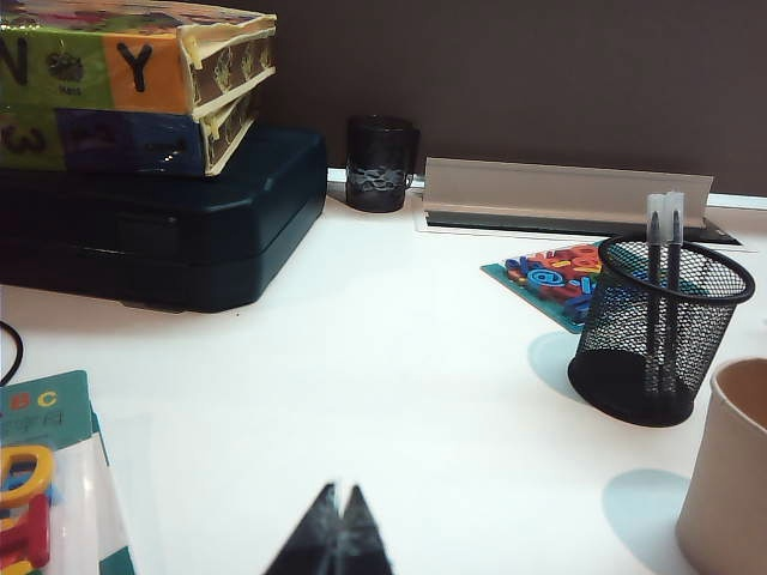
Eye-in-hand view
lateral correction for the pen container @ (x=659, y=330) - right
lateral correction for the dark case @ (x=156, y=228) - left
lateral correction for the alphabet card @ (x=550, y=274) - right
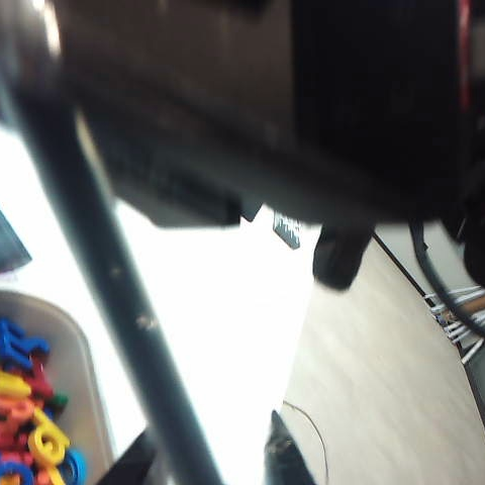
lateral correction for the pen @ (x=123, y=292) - left
